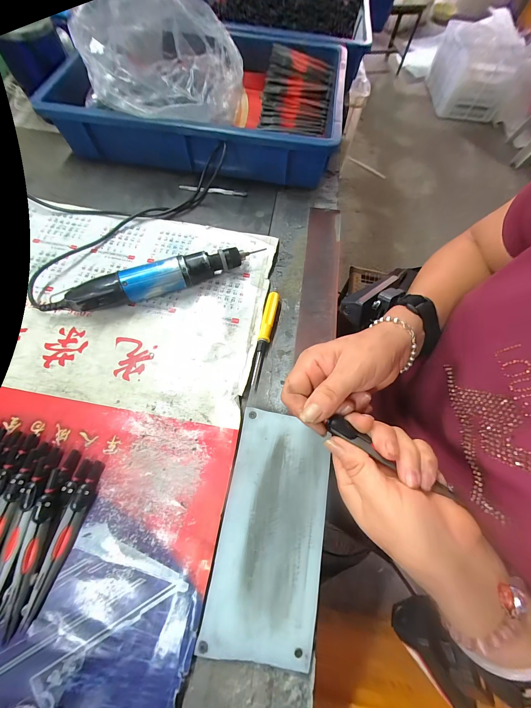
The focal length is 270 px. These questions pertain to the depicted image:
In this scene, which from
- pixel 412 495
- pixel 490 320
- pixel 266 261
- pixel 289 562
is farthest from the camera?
pixel 266 261

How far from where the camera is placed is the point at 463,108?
1676 mm

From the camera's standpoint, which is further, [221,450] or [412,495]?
[221,450]

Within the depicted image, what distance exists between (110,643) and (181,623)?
59mm

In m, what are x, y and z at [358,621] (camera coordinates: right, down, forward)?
(0.175, 0.504, 0.507)

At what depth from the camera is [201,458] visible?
0.276m

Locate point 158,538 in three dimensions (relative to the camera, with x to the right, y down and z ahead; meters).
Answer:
(-0.100, 0.171, 0.250)

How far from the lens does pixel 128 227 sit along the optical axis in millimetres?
396

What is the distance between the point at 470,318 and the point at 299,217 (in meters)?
0.282

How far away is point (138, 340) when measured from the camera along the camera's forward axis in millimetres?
326

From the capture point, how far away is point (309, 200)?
0.427 metres

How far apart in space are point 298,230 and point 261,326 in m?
0.178

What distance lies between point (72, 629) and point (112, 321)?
0.293 m

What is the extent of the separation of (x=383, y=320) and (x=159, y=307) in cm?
26.5

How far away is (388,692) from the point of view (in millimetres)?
352

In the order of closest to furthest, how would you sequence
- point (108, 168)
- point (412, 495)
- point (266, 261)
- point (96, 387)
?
1. point (412, 495)
2. point (96, 387)
3. point (266, 261)
4. point (108, 168)

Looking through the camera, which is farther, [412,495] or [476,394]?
[476,394]

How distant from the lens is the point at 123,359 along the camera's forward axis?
0.317 meters

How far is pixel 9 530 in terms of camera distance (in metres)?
0.233

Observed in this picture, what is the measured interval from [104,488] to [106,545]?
48 mm

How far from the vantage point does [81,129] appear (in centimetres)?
40.0

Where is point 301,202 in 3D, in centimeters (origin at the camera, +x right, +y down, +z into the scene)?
(5.7, -24.1, 42.8)
